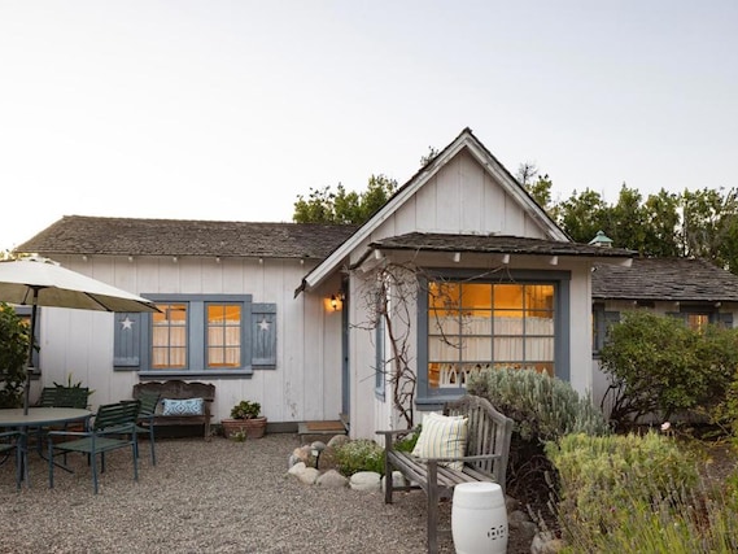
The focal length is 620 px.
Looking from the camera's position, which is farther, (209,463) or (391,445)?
(209,463)

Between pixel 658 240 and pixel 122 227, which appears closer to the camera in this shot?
pixel 122 227

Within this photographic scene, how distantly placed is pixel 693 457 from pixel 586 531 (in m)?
1.34

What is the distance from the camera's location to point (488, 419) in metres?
5.85

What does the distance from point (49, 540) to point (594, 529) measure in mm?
4673

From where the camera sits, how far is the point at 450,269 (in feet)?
29.0

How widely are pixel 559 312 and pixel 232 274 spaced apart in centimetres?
608

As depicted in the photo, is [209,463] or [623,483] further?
[209,463]

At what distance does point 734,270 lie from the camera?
84.0 ft

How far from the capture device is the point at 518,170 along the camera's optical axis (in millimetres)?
31888

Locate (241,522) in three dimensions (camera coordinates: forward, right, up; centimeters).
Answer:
(617, -125, -241)

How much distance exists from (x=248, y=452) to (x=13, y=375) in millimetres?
3841

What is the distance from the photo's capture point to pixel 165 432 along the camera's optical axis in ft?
36.4

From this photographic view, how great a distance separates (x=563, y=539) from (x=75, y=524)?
14.9ft

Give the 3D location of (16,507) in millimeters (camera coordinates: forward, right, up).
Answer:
(6647, -3702, -2425)

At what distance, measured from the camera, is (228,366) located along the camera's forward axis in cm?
1188

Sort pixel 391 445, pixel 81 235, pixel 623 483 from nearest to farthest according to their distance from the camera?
pixel 623 483 → pixel 391 445 → pixel 81 235

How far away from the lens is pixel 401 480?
705 centimetres

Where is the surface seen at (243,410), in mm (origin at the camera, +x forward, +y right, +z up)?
(11319, -2270, -2414)

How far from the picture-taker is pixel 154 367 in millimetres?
11632

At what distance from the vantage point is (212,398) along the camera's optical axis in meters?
11.4

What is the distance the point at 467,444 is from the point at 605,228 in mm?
23971

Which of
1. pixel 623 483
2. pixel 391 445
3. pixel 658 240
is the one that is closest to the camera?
pixel 623 483
